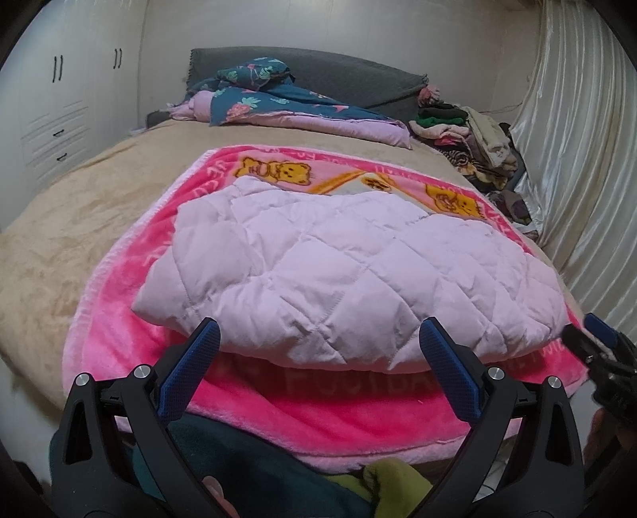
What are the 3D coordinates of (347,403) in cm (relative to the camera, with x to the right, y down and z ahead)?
(3.0, 15.5, 21.7)

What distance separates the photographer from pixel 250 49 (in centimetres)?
149.2

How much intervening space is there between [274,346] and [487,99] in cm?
296.0

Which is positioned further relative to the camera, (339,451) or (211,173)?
(211,173)

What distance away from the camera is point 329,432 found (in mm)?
188

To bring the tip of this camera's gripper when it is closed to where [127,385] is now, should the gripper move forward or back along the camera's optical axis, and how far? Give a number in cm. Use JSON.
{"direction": "back", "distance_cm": 7.8}

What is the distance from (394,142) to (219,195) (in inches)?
50.47

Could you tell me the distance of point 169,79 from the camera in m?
1.606

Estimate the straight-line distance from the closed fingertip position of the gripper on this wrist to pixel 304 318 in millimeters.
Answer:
56

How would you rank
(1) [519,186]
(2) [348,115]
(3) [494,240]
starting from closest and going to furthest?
(3) [494,240], (2) [348,115], (1) [519,186]

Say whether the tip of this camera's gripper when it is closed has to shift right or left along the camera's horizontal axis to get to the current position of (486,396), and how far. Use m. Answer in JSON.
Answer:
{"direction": "right", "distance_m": 0.055}

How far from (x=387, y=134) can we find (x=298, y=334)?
1.390 m

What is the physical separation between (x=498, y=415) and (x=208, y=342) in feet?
0.372

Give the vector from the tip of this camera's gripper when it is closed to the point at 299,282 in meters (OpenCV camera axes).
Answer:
(-0.015, -0.011, 0.072)

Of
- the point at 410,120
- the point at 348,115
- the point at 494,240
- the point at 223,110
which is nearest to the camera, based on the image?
the point at 494,240

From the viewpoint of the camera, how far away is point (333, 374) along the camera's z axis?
0.239 meters

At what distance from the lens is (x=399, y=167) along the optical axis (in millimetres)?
859

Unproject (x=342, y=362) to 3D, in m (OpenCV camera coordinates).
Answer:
(0.020, 0.090, 0.188)

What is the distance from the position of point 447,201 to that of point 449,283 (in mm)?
590

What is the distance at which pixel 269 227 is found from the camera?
25.9 cm

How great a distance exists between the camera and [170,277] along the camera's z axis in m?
0.171

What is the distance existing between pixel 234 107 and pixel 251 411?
1421 millimetres

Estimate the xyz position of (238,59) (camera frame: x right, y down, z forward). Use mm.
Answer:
(-665, -1612, 1476)

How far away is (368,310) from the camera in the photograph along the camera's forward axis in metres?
0.192

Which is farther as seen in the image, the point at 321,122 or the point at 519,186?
the point at 519,186

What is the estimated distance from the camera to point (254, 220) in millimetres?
267

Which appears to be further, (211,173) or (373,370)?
(211,173)
